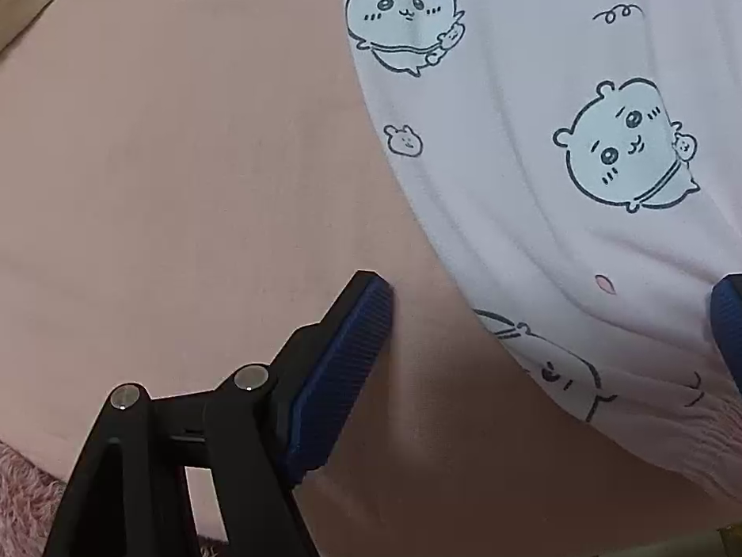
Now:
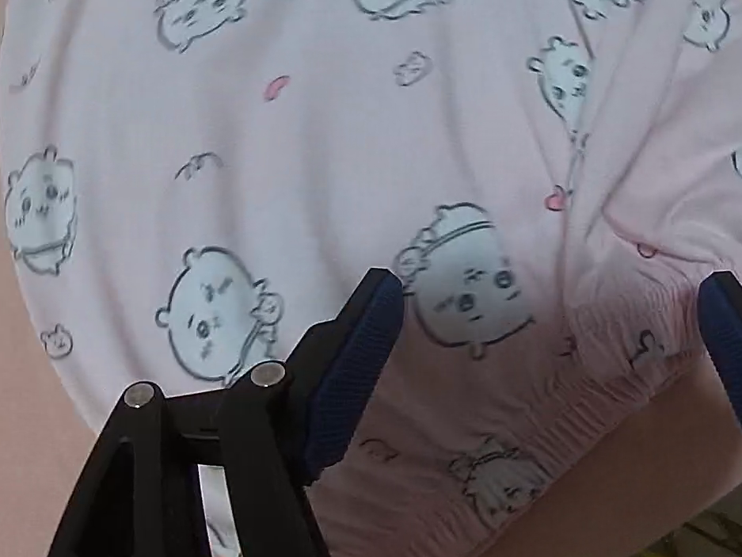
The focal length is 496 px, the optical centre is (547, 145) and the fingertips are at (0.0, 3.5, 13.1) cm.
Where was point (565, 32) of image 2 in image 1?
out of view
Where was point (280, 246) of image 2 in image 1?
[702, 97]
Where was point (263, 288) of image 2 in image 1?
[678, 129]
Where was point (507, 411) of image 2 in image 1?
out of view
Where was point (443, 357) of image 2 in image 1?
out of view
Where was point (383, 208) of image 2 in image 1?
out of view
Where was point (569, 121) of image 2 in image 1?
out of view
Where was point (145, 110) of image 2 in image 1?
out of view
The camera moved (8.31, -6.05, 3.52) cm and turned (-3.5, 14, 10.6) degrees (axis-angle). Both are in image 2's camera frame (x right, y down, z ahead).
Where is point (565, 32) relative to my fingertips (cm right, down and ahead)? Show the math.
In image 1: out of view, so can't triangulate
Depth by eye ≈ 17.4 cm
Right of the camera = (x - centre x) × depth / focal length = (565 - 547) × 17.4 / 496 = 0.6 cm
Down from the camera = (y - centre y) × depth / focal length = (32 - 145) × 17.4 / 496 = -4.0 cm
Offset = (right, down, depth) - fingertips = (0.6, -4.0, 17.4) - (0.0, 3.5, 13.1) = (0.6, -7.5, 4.3) cm
Would the fingertips close on that exact spot? no
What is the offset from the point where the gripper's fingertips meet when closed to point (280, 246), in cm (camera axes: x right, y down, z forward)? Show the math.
In image 1: (702, 97)
Lens distortion: too large to triangulate
Depth by eye ≈ 12.5 cm
Right of the camera ≈ -7.7 cm
Down from the camera ≈ 2.9 cm
Offset = (right, down, depth) - fingertips = (-7.7, 2.9, 12.5) - (0.0, 3.5, 13.1) = (-7.7, -0.6, -0.6) cm
Would the fingertips close on that exact spot? no
